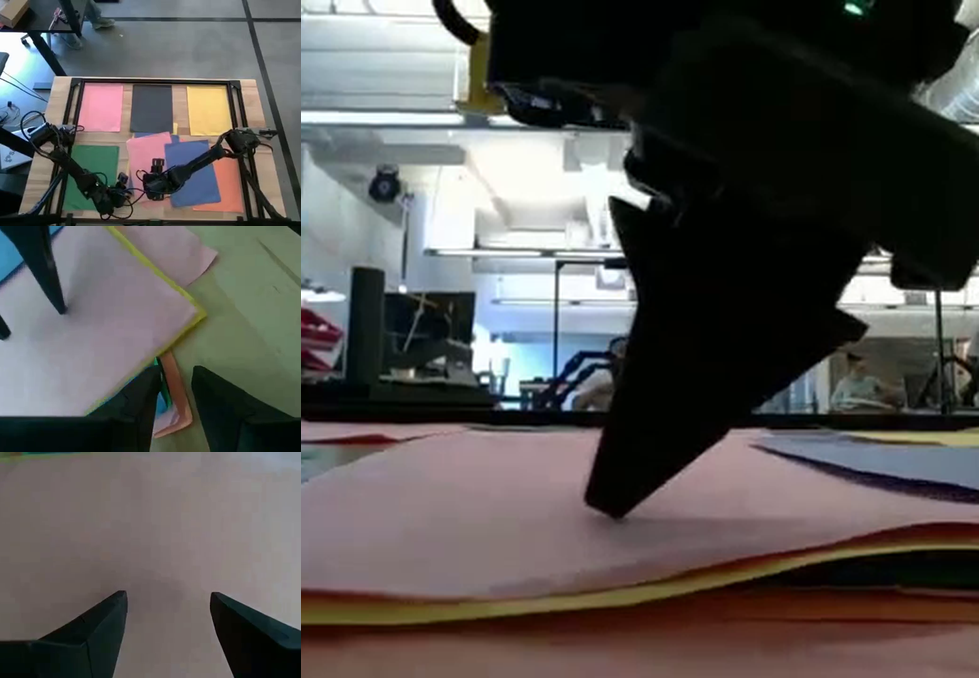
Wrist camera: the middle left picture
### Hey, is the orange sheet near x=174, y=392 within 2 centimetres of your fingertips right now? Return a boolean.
true

